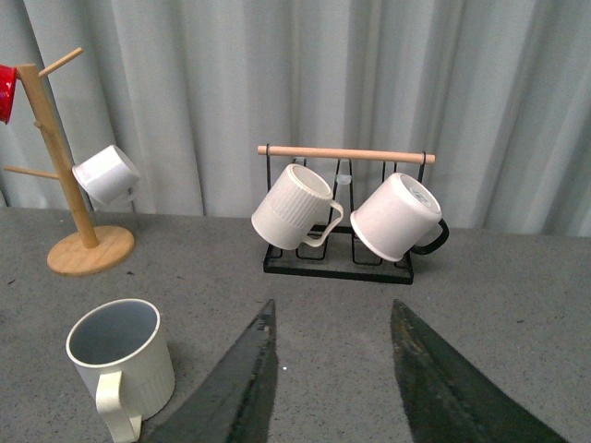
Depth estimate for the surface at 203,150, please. ~66.3 cm
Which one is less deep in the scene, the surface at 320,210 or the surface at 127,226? the surface at 320,210
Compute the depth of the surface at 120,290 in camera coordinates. ~53.1 cm
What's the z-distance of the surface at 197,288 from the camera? ~53.4 cm
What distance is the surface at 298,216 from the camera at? ~49.0 cm
